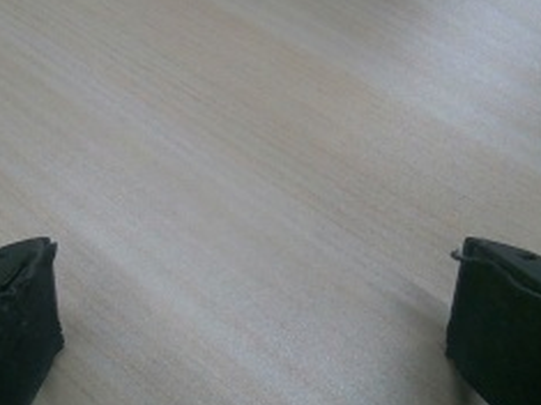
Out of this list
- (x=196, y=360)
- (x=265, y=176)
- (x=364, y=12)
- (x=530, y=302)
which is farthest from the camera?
(x=364, y=12)

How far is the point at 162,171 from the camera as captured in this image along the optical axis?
4.81 inches

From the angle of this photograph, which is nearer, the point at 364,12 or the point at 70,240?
the point at 70,240

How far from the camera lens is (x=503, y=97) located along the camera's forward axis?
14.7 cm

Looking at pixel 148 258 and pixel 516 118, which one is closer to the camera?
pixel 148 258

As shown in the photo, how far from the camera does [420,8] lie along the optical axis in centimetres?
16.4

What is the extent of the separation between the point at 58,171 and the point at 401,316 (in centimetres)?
8.7

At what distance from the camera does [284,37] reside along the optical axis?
0.151 meters

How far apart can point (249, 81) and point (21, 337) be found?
0.310ft

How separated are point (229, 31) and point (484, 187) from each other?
8.2 centimetres

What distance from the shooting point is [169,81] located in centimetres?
13.8

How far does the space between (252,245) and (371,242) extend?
0.027m

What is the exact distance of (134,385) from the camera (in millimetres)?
95

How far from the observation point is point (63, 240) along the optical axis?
0.109 meters

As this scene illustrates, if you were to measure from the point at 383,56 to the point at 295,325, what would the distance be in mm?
86

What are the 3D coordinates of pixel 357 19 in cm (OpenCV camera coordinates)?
(2.6, -5.5, 15.9)

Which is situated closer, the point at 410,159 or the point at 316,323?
the point at 316,323

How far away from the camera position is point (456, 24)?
6.36 inches

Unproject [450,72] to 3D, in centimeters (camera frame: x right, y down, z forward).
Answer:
(5.0, -3.6, 15.0)

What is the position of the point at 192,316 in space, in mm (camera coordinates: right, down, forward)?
(-17, 24, 104)

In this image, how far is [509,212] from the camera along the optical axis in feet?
0.416

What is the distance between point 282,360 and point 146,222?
0.044 metres

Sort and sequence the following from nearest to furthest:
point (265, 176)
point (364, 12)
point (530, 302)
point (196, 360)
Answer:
point (530, 302) < point (196, 360) < point (265, 176) < point (364, 12)
